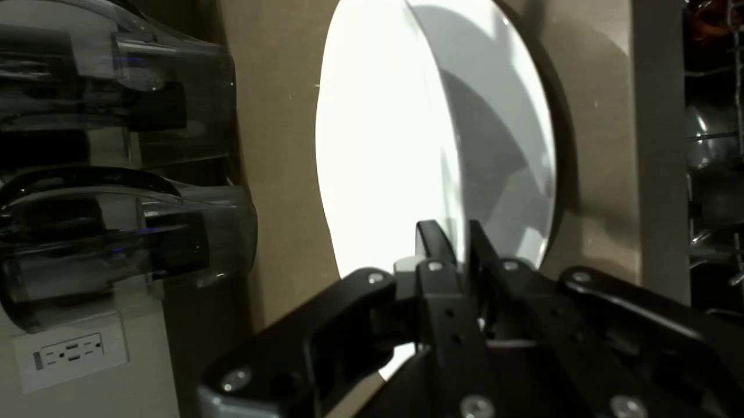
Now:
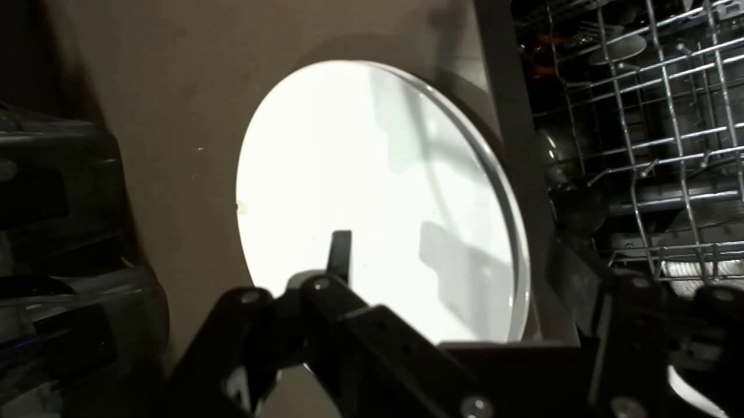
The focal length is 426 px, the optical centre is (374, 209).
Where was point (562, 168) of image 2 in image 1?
[710, 147]
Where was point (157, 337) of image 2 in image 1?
[245, 254]
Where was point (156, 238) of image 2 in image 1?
[256, 160]
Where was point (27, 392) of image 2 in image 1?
[135, 275]
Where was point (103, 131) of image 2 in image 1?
[225, 54]
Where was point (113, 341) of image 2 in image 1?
[207, 248]
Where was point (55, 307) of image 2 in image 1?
[164, 206]
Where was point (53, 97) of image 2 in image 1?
[192, 22]
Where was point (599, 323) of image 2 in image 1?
on the gripper
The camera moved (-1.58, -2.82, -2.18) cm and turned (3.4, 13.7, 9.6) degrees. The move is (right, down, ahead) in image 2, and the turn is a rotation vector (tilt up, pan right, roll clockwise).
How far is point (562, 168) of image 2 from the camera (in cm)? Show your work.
Match in image 1: (710, 147)
Lens distortion: small
Corrected for the turn = (710, 147) rotated by (-3.4, -13.7, -9.6) degrees = (557, 140)
Disparity in y = 140 − 168 = -28 px
Pixels from centre = 140 − 209 = -69 px
Depth = (focal length × move down − pixels from centre × move ahead) ÷ disparity = (426 × (-2.82) − (-69) × (-2.18)) ÷ (-28) = (-1201.32 − 150.42) ÷ (-28) = -1351.74 ÷ (-28) = 48.3 cm
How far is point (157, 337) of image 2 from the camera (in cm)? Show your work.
Match in image 1: (245, 254)
Lens distortion: small
Corrected for the turn = (245, 254) rotated by (-3.4, -13.7, -9.6) degrees = (134, 319)
Disparity in x = 134 − 157 = -23 px
Pixels from centre = 134 − 374 = -240 px
Depth = (focal length × move right − pixels from centre × move ahead) ÷ disparity = (426 × (-1.58) − (-240) × (-2.18)) ÷ (-23) = (-673.08 − 523.2) ÷ (-23) = -1196.28 ÷ (-23) = 52.0 cm
